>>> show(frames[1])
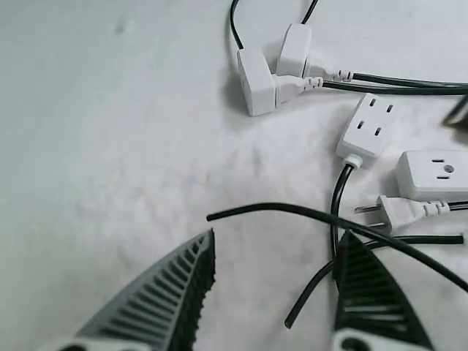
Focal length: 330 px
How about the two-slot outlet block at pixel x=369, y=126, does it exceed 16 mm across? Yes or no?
yes

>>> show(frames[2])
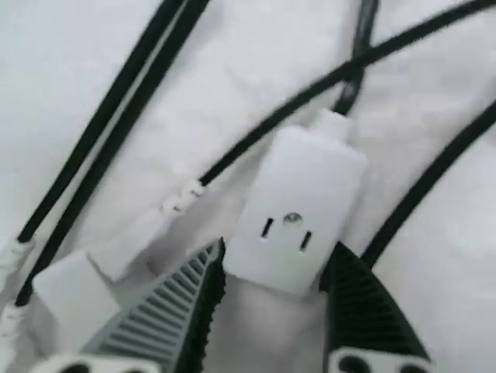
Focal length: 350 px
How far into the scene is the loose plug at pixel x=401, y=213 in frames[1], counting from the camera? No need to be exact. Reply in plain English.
I'd estimate 198 mm.

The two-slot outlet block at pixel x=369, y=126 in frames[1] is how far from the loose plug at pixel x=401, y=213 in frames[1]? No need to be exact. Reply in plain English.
61 mm

